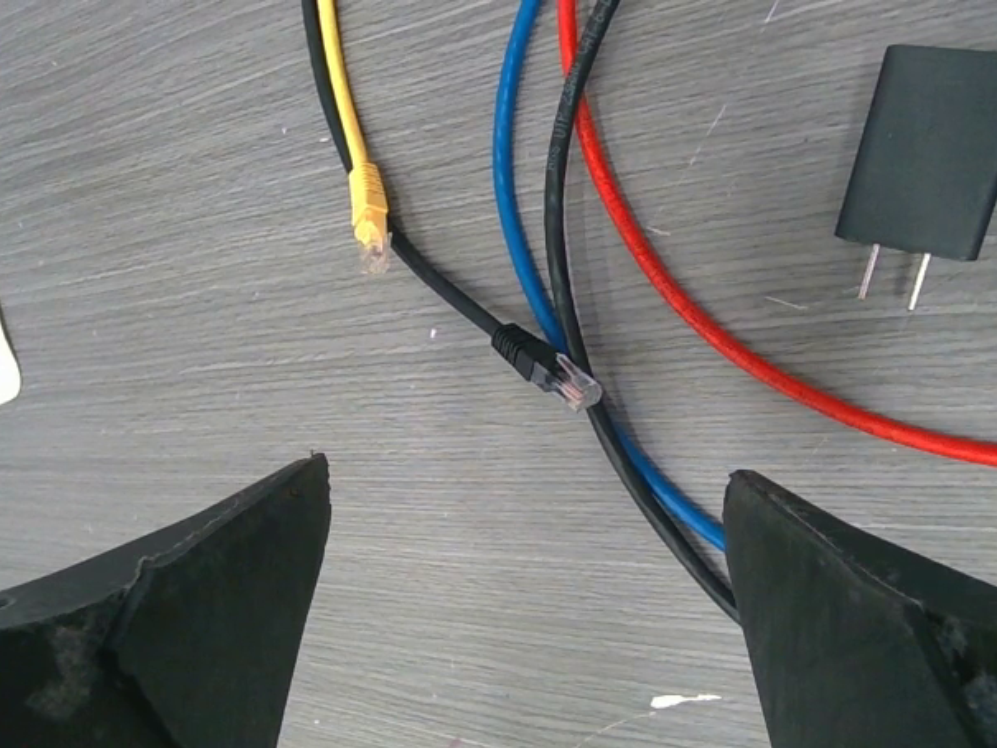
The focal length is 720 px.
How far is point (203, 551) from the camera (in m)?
0.095
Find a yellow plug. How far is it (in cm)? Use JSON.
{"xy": [366, 185], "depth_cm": 26.0}
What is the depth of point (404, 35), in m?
0.263
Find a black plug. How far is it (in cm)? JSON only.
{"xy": [953, 94], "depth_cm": 17.2}
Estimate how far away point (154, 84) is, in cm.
32.2
